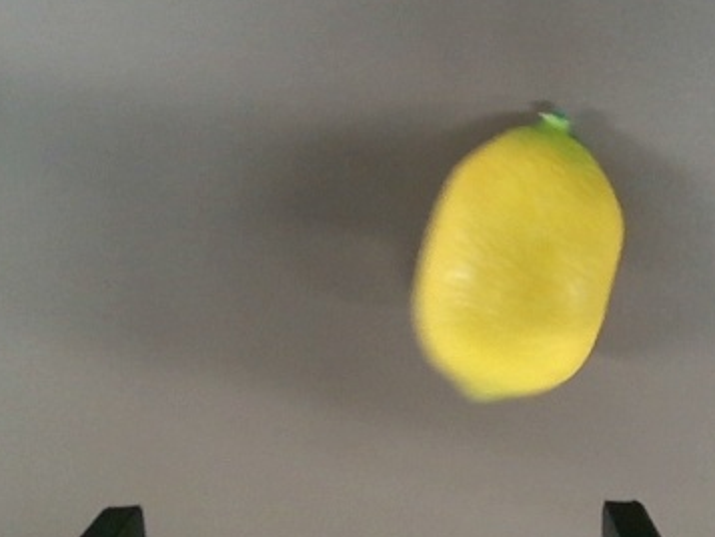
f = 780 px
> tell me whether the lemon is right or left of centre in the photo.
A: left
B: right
B: right
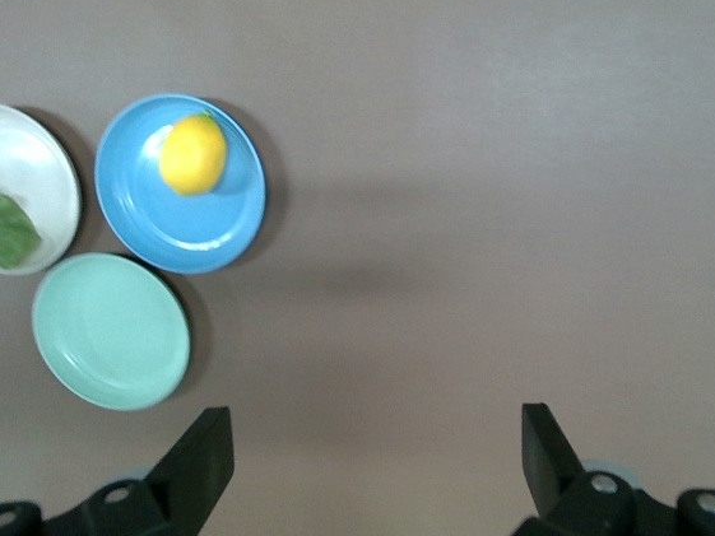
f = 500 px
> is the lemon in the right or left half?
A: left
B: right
A: left
